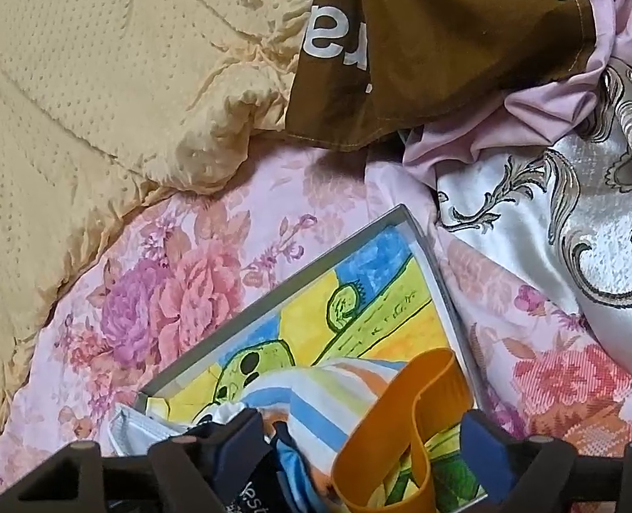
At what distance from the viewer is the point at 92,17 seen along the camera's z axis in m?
0.719

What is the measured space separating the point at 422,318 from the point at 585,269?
0.132 m

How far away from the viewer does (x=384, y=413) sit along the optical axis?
0.715 feet

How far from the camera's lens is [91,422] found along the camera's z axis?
1.663 feet

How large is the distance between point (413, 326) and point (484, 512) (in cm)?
16.2

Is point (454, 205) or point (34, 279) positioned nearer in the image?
point (454, 205)

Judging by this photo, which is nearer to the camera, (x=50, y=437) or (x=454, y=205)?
(x=454, y=205)

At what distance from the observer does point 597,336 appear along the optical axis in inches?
7.78

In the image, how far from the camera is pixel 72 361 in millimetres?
569

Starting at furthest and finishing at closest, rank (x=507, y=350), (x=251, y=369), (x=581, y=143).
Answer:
(x=251, y=369) → (x=581, y=143) → (x=507, y=350)

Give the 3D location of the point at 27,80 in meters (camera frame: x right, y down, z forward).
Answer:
(-0.551, -0.346, 0.712)

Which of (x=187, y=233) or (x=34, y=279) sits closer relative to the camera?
(x=187, y=233)

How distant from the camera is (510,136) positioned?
297mm

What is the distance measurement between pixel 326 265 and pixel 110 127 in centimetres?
46.9

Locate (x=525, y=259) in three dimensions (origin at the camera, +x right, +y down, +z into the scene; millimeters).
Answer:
(136, 0, 283)

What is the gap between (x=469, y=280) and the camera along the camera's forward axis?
0.939 feet

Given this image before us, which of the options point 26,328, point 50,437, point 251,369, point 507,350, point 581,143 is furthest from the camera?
point 26,328

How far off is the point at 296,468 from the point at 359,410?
45 mm

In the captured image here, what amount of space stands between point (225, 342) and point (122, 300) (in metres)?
0.208

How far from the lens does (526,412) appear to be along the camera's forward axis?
0.617ft

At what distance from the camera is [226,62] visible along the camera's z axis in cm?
59.6

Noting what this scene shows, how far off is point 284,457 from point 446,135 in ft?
0.834

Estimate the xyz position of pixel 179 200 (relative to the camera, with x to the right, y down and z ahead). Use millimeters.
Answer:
(-180, -76, 593)
